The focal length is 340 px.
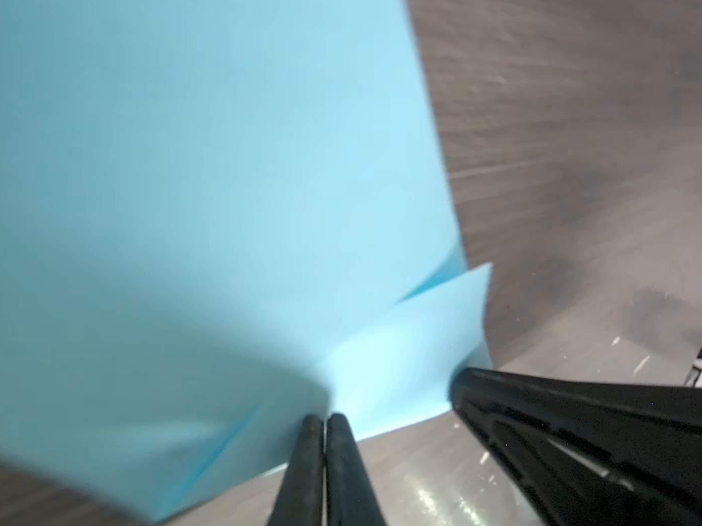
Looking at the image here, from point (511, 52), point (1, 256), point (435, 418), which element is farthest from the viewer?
point (435, 418)

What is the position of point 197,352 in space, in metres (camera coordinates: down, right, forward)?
(0.017, -0.032, 0.069)

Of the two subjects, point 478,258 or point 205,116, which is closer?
point 205,116

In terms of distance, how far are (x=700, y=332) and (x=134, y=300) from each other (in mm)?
618

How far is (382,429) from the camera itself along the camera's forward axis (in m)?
0.121

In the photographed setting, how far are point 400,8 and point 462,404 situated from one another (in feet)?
0.393

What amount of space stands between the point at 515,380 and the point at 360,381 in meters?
0.054

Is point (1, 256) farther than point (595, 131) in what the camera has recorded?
No

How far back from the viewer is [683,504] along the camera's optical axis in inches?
3.49

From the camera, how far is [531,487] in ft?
0.395

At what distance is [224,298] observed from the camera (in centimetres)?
6.8

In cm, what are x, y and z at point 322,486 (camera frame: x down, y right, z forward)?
(4.5, -0.7, 7.6)

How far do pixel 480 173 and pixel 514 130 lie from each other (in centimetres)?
1.7

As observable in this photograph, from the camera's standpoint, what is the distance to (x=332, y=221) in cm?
7.7

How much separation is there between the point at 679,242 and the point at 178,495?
0.331 meters

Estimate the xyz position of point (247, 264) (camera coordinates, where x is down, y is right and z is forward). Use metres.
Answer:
(0.000, -0.022, 0.069)

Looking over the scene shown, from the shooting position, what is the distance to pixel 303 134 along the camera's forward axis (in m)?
0.065

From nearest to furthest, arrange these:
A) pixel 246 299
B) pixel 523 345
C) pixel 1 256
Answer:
pixel 1 256, pixel 246 299, pixel 523 345

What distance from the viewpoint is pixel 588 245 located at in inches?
6.60

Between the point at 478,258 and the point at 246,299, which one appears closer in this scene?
the point at 246,299

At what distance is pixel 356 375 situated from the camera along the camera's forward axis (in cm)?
10.2

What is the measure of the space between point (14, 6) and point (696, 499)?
153 millimetres

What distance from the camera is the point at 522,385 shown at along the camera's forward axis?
0.118 m
